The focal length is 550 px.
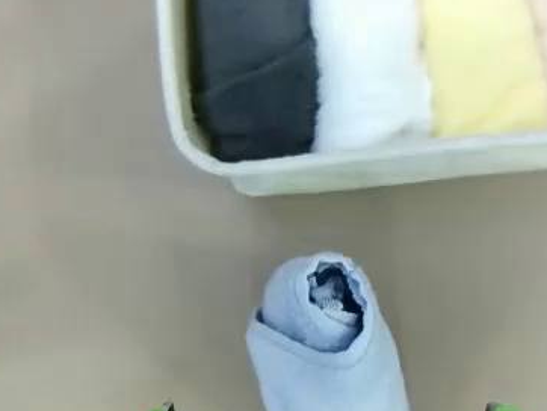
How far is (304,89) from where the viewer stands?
314 millimetres

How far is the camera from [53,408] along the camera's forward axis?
410mm

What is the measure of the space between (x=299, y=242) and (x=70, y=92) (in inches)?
8.50

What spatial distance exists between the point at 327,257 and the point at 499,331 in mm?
236

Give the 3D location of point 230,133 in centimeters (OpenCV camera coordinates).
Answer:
(-2.5, -4.1, 31.1)

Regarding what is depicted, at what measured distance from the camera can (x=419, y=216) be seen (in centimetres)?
38.3

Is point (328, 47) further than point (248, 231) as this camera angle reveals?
No

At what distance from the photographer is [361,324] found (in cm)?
20.5

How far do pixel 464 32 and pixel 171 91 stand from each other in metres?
0.175

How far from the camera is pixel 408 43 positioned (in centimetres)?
31.3

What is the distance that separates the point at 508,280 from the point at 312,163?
8.31 inches

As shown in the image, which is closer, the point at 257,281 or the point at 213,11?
the point at 213,11

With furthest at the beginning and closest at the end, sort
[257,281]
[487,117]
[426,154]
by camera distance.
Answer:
[257,281] > [487,117] > [426,154]

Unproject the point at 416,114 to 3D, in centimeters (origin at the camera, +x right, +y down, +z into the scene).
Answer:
(8.1, -5.4, 30.6)

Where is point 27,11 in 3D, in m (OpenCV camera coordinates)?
(-0.209, -0.169, 0.417)

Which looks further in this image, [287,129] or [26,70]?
[26,70]

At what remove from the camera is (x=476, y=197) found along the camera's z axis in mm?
379

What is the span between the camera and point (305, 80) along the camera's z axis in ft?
1.026

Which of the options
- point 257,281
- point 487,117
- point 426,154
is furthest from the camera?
point 257,281

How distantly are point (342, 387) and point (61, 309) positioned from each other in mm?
269

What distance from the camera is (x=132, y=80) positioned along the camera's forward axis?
1.332 ft

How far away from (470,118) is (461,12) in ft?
0.219

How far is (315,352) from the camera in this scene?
0.728 feet
